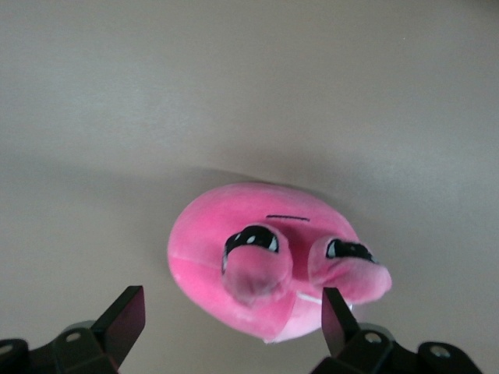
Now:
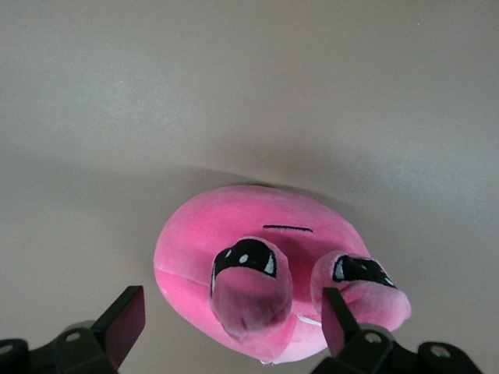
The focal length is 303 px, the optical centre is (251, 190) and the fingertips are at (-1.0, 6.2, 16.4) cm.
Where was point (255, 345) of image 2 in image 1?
[259, 323]
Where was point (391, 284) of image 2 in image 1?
[375, 262]
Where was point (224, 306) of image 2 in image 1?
[236, 277]
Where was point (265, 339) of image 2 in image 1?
[269, 314]
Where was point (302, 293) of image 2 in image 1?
[300, 272]
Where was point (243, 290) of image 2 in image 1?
[252, 263]
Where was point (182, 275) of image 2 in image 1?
[195, 260]
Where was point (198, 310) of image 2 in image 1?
[209, 292]
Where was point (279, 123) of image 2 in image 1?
[280, 127]
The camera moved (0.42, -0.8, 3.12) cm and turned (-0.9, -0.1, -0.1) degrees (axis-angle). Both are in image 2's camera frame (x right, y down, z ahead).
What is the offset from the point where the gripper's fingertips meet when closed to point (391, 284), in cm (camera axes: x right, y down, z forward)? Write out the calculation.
Same point in image 1: (375, 262)
Lens distortion: small
Corrected for the turn = (375, 262) rotated by (0.9, 0.1, 0.1) degrees = (375, 257)
Parallax in y = 257 - 284 = -27 px
Pixels from centre = 257 - 190 = 67 px
Depth = (focal length × move down - pixels from centre × move ahead) / parallax = (303 × (-0.8) - 67 × 3.12) / (-27) = (-242.4 - 209.04) / (-27) = -451.44 / (-27) = 16.7 cm
Right of the camera = (x - centre x) × depth / focal length = (391 - 251) × 16.7 / 303 = 7.7 cm
Down from the camera = (y - centre y) × depth / focal length = (284 - 190) × 16.7 / 303 = 5.2 cm
Offset = (right, down, depth) - fingertips = (7.7, 5.2, 16.7) - (-1.0, 6.2, 16.4) = (8.7, -1.0, 0.3) cm
Between the fingers? no
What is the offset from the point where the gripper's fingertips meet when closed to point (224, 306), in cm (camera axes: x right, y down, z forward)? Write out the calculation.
Same point in image 1: (236, 277)
Lens distortion: small
Corrected for the turn = (236, 277) rotated by (0.9, 0.1, 0.1) degrees = (236, 272)
Parallax in y = 272 - 306 = -34 px
Pixels from centre = 272 - 190 = 82 px
Depth = (focal length × move down - pixels from centre × move ahead) / parallax = (303 × (-0.8) - 82 × 3.12) / (-34) = (-242.4 - 255.84) / (-34) = -498.24 / (-34) = 14.7 cm
Right of the camera = (x - centre x) × depth / focal length = (224 - 251) × 14.7 / 303 = -1.3 cm
Down from the camera = (y - centre y) × depth / focal length = (306 - 190) × 14.7 / 303 = 5.6 cm
Offset = (right, down, depth) - fingertips = (-1.3, 5.6, 14.7) - (-1.0, 6.2, 16.4) = (-0.3, -0.6, -1.7) cm
Between the fingers? yes
